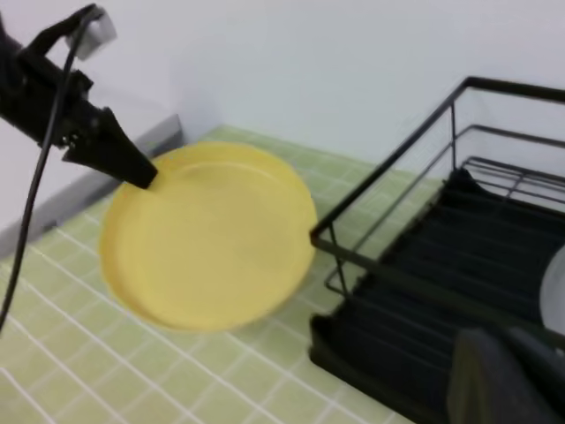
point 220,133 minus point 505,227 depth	13 in
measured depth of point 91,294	25 in
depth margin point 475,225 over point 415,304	3 in
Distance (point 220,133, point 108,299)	16 in
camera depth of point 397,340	19 in
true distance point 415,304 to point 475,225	5 in
